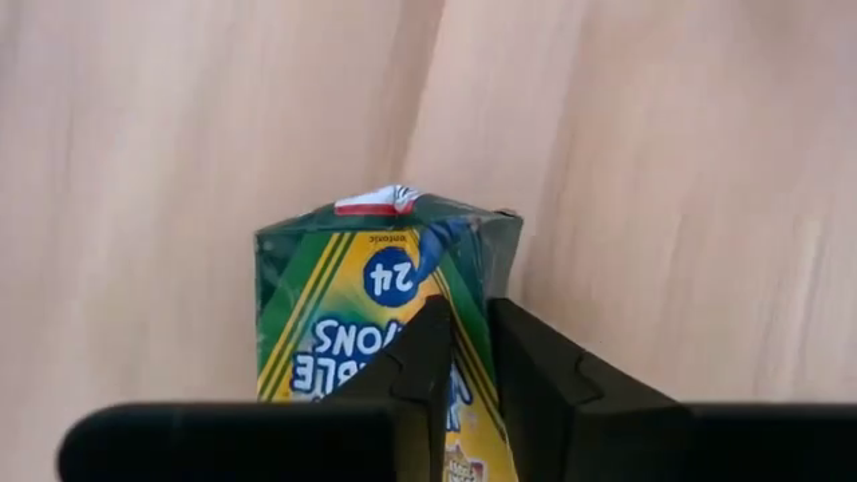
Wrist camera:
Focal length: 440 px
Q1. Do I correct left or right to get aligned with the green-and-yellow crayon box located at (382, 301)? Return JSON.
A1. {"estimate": "left"}

